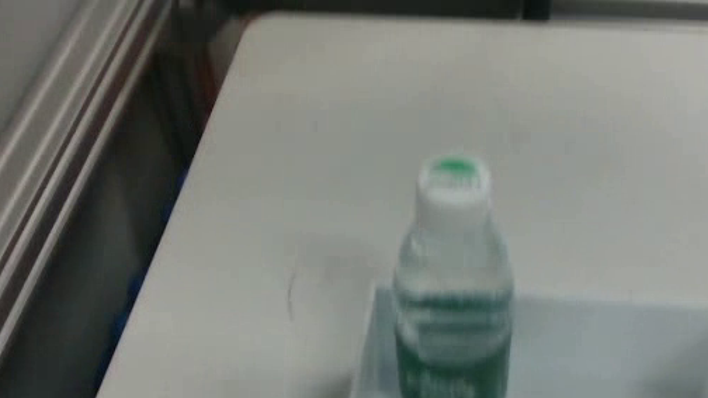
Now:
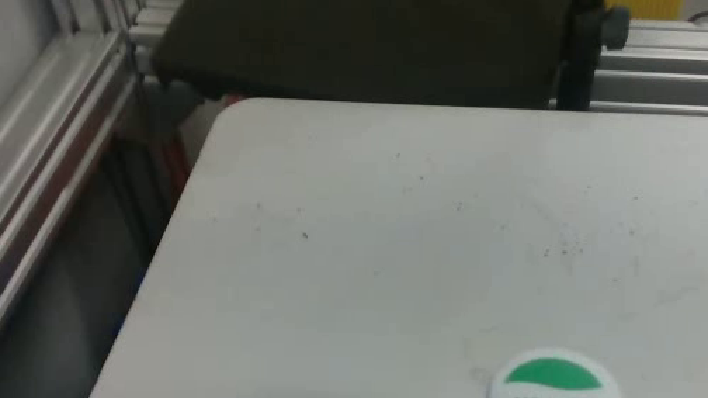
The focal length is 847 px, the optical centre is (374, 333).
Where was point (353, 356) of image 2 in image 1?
[351, 213]
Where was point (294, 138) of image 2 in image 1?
[305, 49]
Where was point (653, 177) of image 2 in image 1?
[592, 75]
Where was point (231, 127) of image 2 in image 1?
[254, 41]
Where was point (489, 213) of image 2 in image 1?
[460, 105]
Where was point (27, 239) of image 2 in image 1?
[93, 138]
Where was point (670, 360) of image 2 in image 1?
[588, 211]
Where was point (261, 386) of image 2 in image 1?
[283, 235]
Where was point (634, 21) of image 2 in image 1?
out of view
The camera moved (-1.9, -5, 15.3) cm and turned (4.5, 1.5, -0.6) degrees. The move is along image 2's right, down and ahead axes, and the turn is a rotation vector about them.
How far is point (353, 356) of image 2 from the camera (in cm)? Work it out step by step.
Same point in image 1: (351, 213)
Lens distortion: small
Corrected for the turn = (351, 213) rotated by (-4.5, -1.5, 0.6) degrees = (330, 280)
Shift in y = 280 − 356 = -76 px
Pixels from centre = 280 − 333 = -53 px
Depth = (focal length × move down − pixels from centre × move ahead) ÷ shift = (847 × (-5) − (-53) × 15.3) ÷ (-76) = (-4235 − (-810.9)) ÷ (-76) = -3424.1 ÷ (-76) = 45.1 cm
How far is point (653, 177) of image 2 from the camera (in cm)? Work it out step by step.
Same point in image 1: (592, 75)
Lens distortion: small
Corrected for the turn = (592, 75) rotated by (-4.5, -1.5, 0.6) degrees = (567, 150)
Shift in x = 567 − 653 = -86 px
Pixels from centre = 567 − 374 = 193 px
Depth = (focal length × move right − pixels from centre × move ahead) ÷ shift = (847 × (-1.9) − 193 × 15.3) ÷ (-86) = (-1609.3 − 2952.9) ÷ (-86) = -4562.2 ÷ (-86) = 53.0 cm
